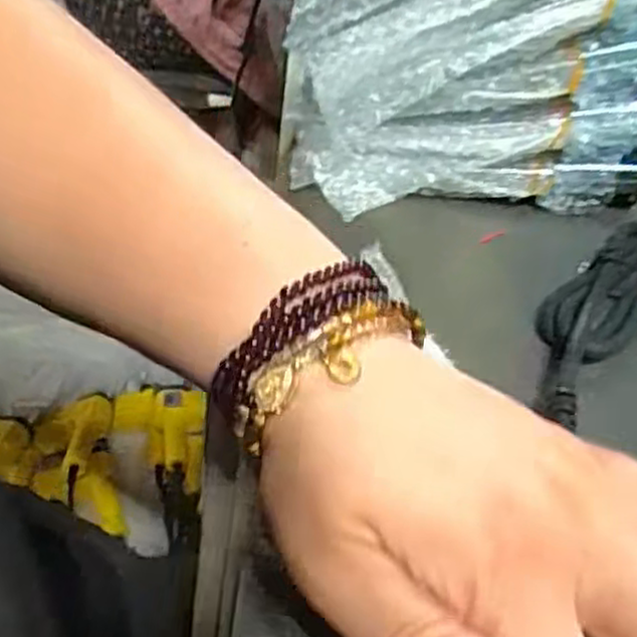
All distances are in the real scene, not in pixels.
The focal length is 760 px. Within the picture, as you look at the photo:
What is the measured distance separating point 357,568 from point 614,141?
287mm

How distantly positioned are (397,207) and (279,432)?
0.23 metres

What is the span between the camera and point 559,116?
36.3 cm

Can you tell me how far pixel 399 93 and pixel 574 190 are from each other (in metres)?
0.11

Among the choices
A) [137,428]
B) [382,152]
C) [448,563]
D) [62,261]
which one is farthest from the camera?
[137,428]

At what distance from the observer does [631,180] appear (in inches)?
15.04

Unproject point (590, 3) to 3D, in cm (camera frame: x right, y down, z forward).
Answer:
(11.5, -13.1, 33.1)

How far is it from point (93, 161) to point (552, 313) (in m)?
0.20

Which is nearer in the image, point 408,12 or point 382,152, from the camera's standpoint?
point 408,12

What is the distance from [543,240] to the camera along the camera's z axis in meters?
0.40

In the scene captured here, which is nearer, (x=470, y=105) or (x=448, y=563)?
(x=448, y=563)

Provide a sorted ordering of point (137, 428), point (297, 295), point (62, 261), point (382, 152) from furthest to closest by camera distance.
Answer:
point (137, 428) → point (382, 152) → point (62, 261) → point (297, 295)

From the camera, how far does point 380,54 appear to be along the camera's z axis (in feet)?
1.12

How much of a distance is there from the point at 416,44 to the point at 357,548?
25.0 cm

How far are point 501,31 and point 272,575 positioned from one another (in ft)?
0.80

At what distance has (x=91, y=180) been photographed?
0.802 ft

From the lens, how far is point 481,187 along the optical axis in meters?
0.39

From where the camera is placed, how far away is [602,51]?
34.6 cm

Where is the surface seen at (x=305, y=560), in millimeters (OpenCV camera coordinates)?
(-3, 55, 167)

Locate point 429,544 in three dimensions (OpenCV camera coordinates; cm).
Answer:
(2.4, 4.8, 15.7)

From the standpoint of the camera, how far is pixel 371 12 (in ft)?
1.13

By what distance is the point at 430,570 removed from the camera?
0.16 m

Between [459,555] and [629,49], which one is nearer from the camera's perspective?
[459,555]
